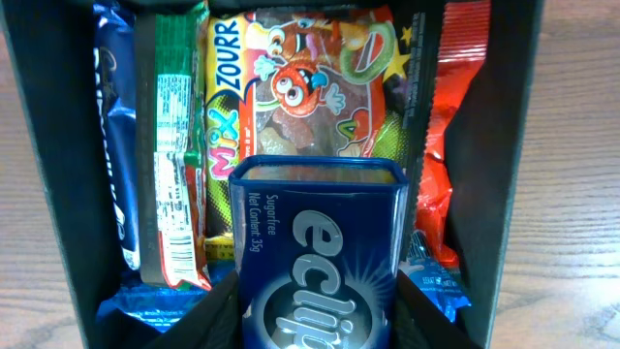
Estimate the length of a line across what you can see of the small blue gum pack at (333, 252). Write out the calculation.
True size ≈ 3.7 cm
Edges: (235, 252), (398, 252)
Apparent size = 398 - 235 = 163 px
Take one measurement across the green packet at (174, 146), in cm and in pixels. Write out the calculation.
True size ≈ 3.0 cm
Edges: (137, 147), (205, 146)
Apparent size = √((205 - 137)² + (147 - 146)²) = 68 px
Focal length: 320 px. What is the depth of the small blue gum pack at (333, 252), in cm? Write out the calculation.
Depth = focal length × true size / apparent size = 320 × 3.7 / 163 = 7.3 cm
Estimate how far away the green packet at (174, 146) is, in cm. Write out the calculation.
Depth = focal length × true size / apparent size = 320 × 3.0 / 68 = 14.1 cm
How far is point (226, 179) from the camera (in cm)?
15.3
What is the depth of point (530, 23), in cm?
11.4
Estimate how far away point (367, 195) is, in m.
0.067
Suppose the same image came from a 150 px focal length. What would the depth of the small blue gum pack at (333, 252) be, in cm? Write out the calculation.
Depth = focal length × true size / apparent size = 150 × 3.7 / 163 = 3.4 cm
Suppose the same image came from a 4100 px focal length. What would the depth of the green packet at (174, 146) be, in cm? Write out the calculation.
Depth = focal length × true size / apparent size = 4100 × 3.0 / 68 = 180.9 cm
